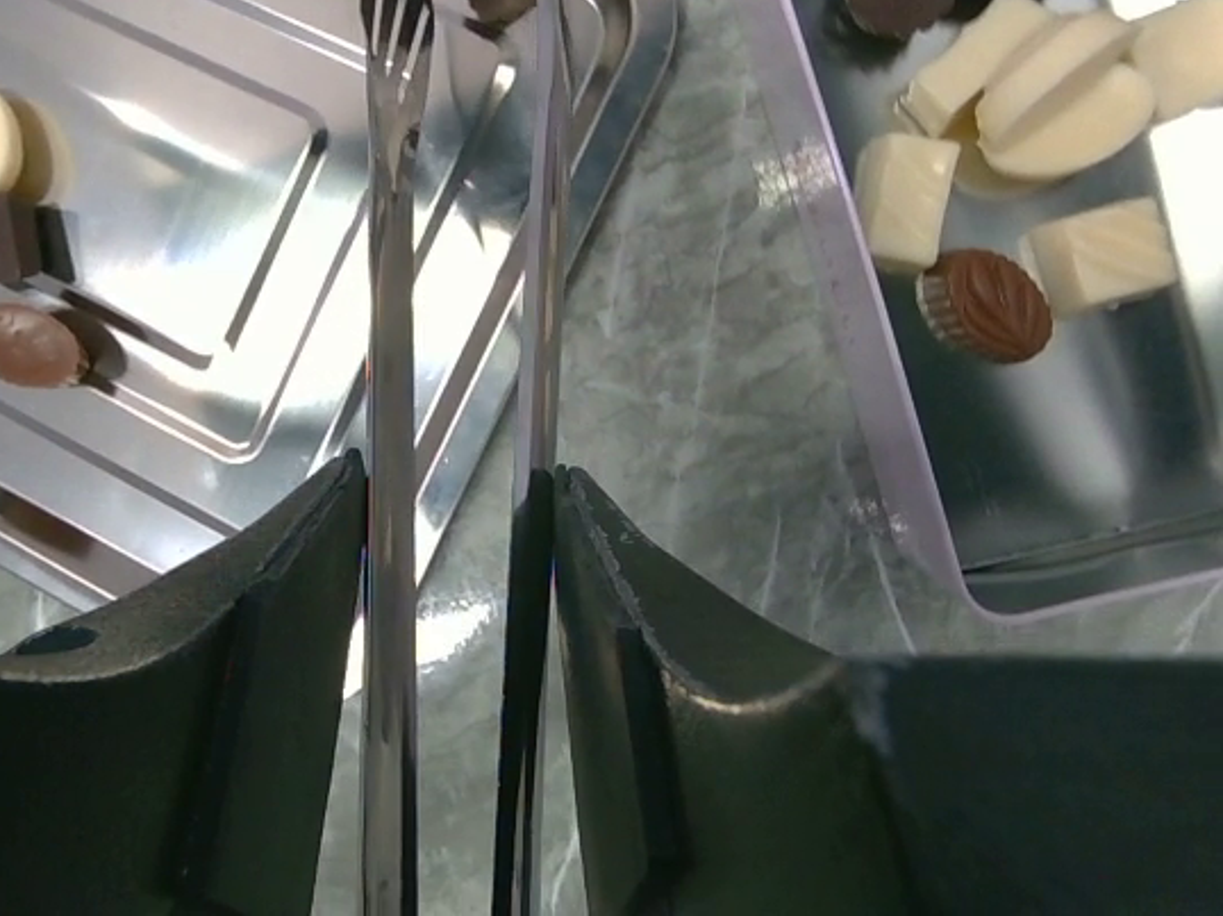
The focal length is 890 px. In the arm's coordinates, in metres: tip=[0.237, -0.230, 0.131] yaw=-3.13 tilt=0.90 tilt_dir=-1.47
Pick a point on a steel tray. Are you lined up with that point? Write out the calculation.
Steel tray: pixel (180, 167)
Where the gripper would land if lowered straight down: (523, 442)
Offset right in the picture ≈ -0.110 m
Offset up in the picture ≈ 0.086 m
Picture right, in the arm's axes = (cos(yaw), sin(yaw)) = (cos(-3.13), sin(-3.13)) = (-1.000, -0.012)
Picture up, in the arm's axes = (-sin(yaw), cos(yaw)) = (0.012, -1.000)
Move = offset right × picture right + offset up × picture up = -0.110 × (-1.000, -0.012) + 0.086 × (0.012, -1.000) = (0.111, -0.085) m
Goal = tip + move = (0.237, -0.230) + (0.111, -0.085) = (0.348, -0.315) m
Length of the move = √(0.111² + (-0.085)²) = 0.140 m
Lined up (within 0.02 m)? 0.140 ≥ 0.02, so no
